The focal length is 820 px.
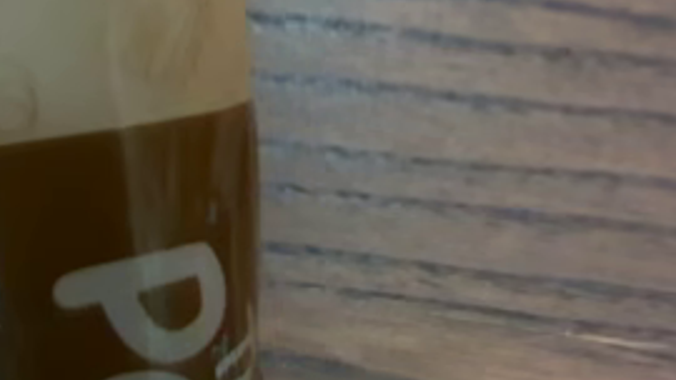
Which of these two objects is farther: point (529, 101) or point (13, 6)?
point (529, 101)

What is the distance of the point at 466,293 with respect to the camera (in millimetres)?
120

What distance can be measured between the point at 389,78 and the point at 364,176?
14 mm

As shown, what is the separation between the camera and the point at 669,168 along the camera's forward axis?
4.97 inches

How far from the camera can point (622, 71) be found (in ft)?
0.404

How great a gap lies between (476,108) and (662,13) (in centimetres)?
2.9

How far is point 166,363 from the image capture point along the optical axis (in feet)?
0.199

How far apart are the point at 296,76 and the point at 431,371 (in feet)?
0.149

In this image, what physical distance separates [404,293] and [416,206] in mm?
12

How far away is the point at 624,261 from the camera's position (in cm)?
12.6

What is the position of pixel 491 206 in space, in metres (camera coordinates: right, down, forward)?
(0.020, 0.002, 0.119)

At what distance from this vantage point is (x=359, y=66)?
0.370ft

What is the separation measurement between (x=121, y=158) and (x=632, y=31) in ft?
0.289

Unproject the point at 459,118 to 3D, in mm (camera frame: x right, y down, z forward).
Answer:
(16, -10, 117)

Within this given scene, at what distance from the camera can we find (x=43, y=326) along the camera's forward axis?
2.25 inches

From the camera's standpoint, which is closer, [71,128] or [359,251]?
[71,128]

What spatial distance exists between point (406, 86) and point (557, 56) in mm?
22

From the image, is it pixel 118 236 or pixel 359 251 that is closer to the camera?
pixel 118 236

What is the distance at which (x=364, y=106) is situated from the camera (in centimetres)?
11.3

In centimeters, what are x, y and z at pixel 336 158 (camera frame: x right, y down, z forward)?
(-0.1, -0.4, 11.3)

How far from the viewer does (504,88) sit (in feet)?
0.389
